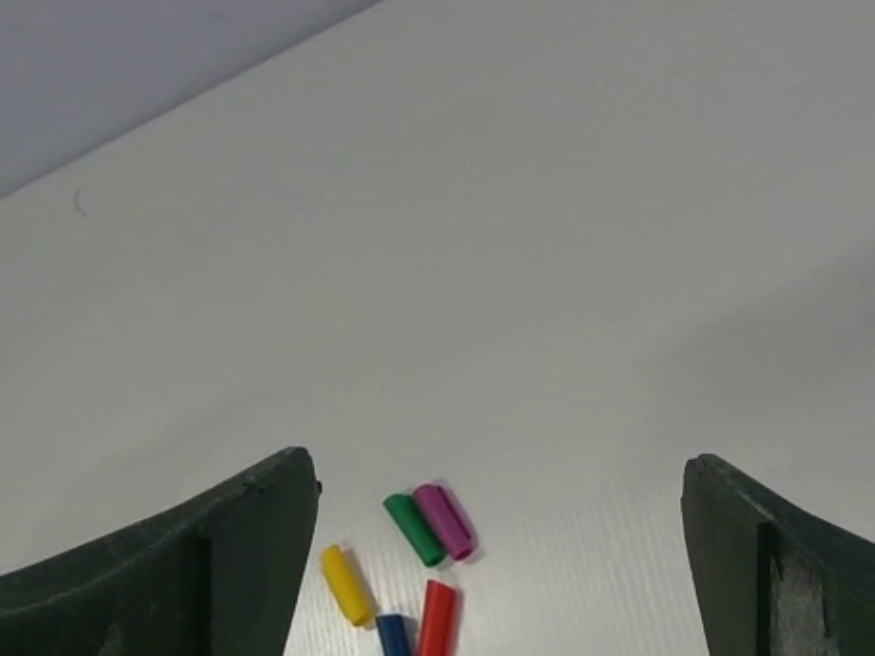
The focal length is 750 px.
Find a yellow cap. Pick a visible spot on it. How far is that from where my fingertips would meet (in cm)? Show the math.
Where the fingertips would meet: at (511, 461), depth ≈ 14.9 cm
Yellow cap: at (345, 582), depth ≈ 36.5 cm
Forward = object depth - fingertip depth = 36.5 - 14.9 = 21.6 cm
Right of the fingertips ≈ -8.5 cm
Down from the fingertips ≈ 8.4 cm
Total distance = √(forward² + right² + down²) = √(21.6² + (-8.5)² + 8.4²) = 24.7 cm
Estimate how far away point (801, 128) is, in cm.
39.6
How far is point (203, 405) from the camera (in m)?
0.456
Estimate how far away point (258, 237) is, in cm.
50.2
